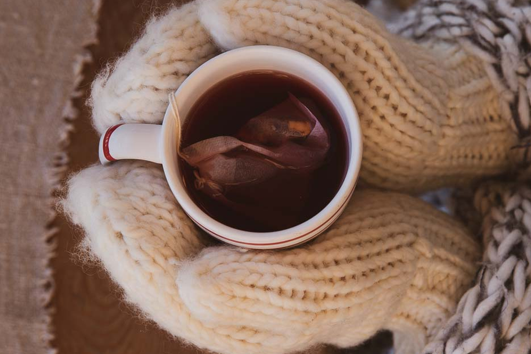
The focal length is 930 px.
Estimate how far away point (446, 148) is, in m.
0.488
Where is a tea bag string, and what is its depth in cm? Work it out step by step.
Position in the image: (176, 121)
Edge pixels: (172, 91), (181, 155)
Size in pixels = √((181 − 172)² + (155 − 91)²) = 65 px
Physical size ≈ 2.9 cm
Distance from the camera = focal length × physical size / size in pixels = 930 × 2.9 / 65 = 41.5 cm
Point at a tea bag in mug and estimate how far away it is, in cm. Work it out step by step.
Position in the image: (259, 149)
Edge pixels: (195, 171), (323, 127)
Size in pixels = √((323 − 195)² + (171 − 127)²) = 135 px
Physical size ≈ 6.3 cm
Distance from the camera = focal length × physical size / size in pixels = 930 × 6.3 / 135 = 43.4 cm
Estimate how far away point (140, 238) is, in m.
0.408
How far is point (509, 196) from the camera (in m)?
0.509
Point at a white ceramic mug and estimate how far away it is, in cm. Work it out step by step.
Position in the image: (188, 96)
Edge pixels: (101, 138), (362, 142)
Size in pixels = √((362 − 101)² + (142 − 138)²) = 261 px
Physical size ≈ 11.8 cm
Distance from the camera = focal length × physical size / size in pixels = 930 × 11.8 / 261 = 42.0 cm
